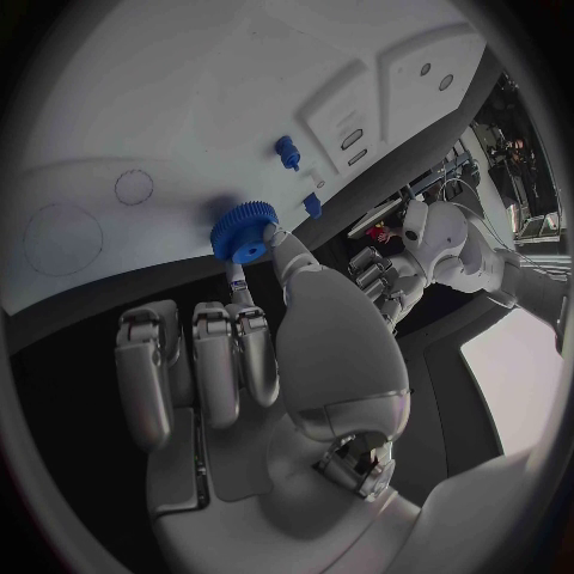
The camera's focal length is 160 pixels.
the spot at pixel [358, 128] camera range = 105 mm
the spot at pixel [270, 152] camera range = 103 mm
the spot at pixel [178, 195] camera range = 89 mm
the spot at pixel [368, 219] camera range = 1491 mm
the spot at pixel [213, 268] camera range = 252 mm
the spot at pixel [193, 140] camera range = 62 mm
